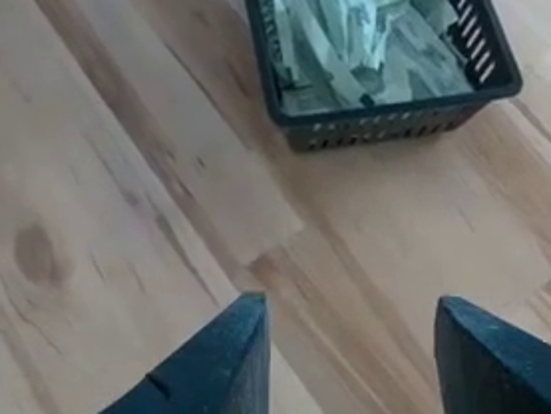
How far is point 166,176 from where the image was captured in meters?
0.315

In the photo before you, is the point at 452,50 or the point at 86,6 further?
the point at 86,6

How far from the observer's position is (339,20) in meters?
0.289

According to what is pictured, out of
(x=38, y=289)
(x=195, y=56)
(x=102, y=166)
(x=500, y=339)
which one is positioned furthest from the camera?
(x=195, y=56)

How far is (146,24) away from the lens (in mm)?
353

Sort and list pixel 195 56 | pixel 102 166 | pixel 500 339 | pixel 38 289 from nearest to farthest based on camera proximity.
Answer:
pixel 500 339 → pixel 38 289 → pixel 102 166 → pixel 195 56

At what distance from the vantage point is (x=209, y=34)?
0.351m

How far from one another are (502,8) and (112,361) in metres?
0.280

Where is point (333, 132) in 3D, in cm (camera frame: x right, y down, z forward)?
(2.6, -3.3, 29.1)

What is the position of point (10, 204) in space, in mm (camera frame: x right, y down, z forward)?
(-124, -1, 308)

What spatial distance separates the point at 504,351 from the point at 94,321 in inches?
9.16

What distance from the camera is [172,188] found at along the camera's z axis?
1.026 feet

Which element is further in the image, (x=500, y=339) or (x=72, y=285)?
(x=72, y=285)

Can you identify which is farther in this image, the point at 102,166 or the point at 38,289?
the point at 102,166

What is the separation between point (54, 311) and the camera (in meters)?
0.287

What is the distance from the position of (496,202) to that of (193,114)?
0.156m

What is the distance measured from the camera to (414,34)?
11.67 inches

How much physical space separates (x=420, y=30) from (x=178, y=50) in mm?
128

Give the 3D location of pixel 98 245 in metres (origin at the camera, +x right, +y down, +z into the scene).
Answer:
(-0.081, 0.018, 0.300)

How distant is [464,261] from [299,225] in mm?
79

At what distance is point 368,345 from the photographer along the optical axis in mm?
284

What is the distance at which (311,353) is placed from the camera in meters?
0.282

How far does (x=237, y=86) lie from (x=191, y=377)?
0.899 ft
